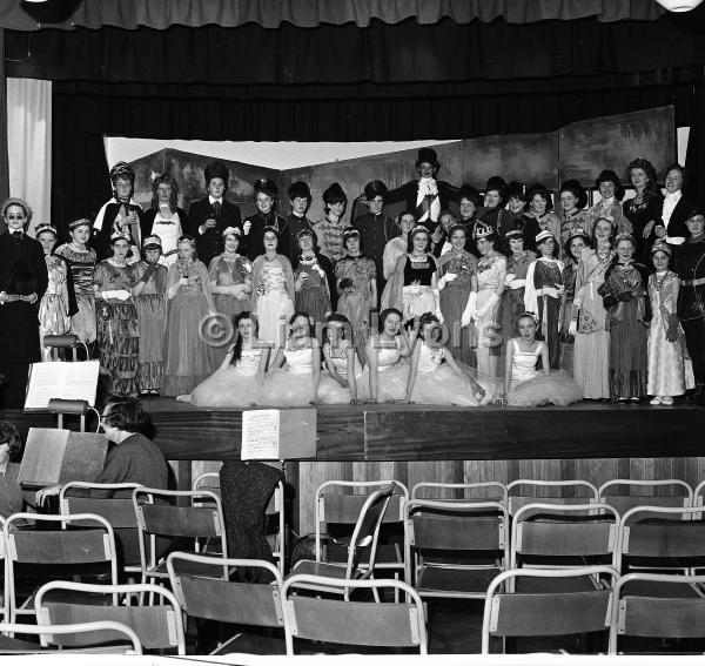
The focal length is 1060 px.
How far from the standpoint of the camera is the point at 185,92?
28.7 ft

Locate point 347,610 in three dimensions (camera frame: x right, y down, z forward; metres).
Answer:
(-0.01, 0.66, 2.52)

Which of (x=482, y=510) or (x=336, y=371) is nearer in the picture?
(x=482, y=510)

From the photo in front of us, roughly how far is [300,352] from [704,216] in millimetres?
2880

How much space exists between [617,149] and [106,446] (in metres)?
5.63

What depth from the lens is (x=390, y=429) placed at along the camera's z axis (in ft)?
19.9

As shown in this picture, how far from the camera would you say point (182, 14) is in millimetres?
7051

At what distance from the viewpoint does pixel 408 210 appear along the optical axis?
29.2 ft

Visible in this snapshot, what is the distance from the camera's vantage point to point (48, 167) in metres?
7.95

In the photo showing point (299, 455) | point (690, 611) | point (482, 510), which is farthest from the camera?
point (299, 455)

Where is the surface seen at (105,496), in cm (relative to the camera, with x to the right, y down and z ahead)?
(-103, 68, 438)

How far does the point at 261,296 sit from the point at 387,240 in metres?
1.39

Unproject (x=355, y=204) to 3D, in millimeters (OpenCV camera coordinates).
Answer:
(26, -1141, 9406)

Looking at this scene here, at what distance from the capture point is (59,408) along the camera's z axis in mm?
5016

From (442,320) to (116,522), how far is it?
441 cm

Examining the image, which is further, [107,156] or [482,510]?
[107,156]

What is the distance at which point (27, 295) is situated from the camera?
277 inches

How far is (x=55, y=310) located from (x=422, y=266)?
2719 millimetres

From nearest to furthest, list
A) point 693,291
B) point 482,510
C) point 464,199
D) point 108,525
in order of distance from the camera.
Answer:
1. point 108,525
2. point 482,510
3. point 693,291
4. point 464,199

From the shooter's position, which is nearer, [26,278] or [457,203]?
[26,278]

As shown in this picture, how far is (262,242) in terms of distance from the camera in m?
8.23

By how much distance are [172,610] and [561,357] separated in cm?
578

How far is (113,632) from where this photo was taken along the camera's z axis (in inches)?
106
